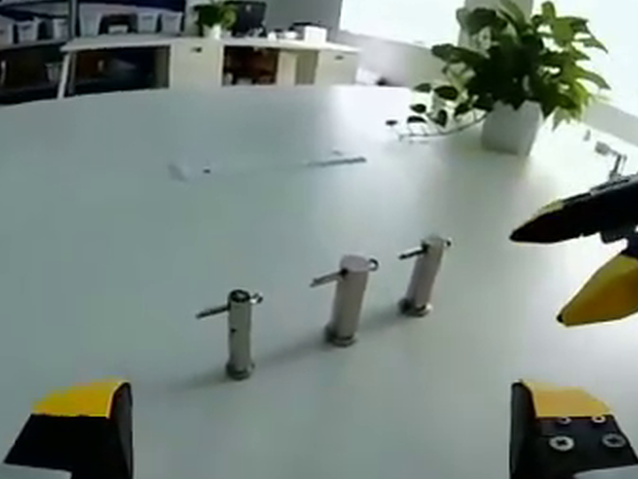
Which is farther out, the surface at (513, 275) or the surface at (561, 445)?

surface at (513, 275)

distance camera the surface at (625, 277)
I need it in inches. Number only.

6.4

For the log: distance between the surface at (513, 275) and the surface at (300, 336)? I need it in inches. Number only.

9.6

How far away from the viewer does the surface at (300, 336) sit? I need it in inches. Number only.

11.1

Can you tell how far the surface at (247, 288) is from the camera? I need it in inches. Number only.

12.6

Camera distance of the surface at (553, 377)? I need it in inches. Number only.

10.3

what is distance between the surface at (247, 288) and the surface at (553, 377)
I need it in inches. Number only.

10.1

Where along the depth axis is the surface at (35, 57), counting from the camera? I need it in inches. Number only.

143.0

